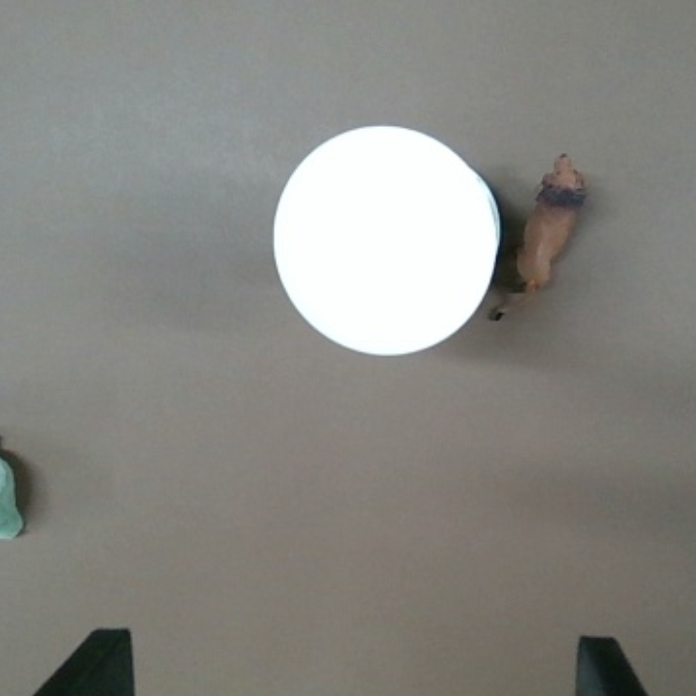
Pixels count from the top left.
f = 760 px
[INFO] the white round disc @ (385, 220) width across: 0.115 m
